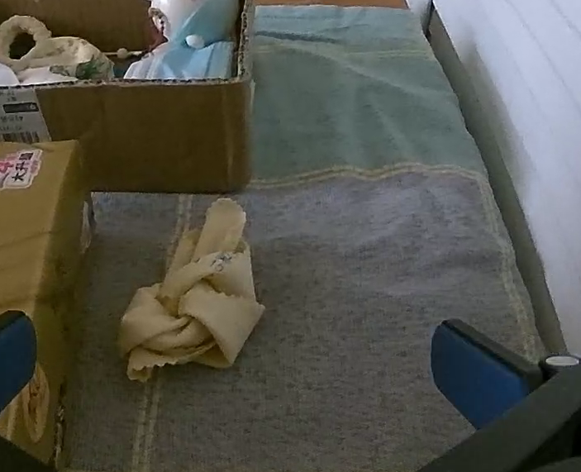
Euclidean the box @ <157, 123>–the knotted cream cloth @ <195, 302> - 88 mm
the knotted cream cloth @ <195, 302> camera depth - 214 mm
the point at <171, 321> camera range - 213 mm
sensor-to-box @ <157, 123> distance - 258 mm
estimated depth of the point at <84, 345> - 230 mm
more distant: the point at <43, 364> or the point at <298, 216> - The point at <298, 216>
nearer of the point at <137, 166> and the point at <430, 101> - The point at <137, 166>
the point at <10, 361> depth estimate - 111 mm
